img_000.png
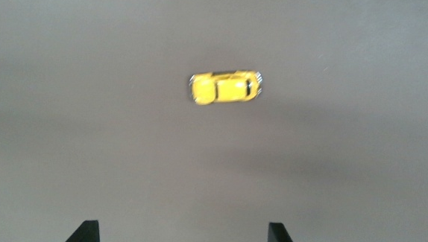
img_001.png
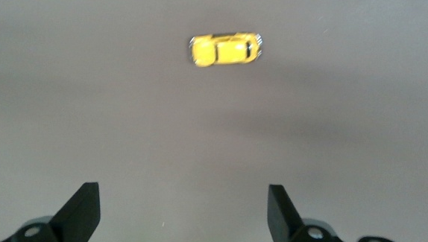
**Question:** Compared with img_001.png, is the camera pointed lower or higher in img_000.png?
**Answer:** Higher

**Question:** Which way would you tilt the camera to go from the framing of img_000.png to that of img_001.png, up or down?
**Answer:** Down

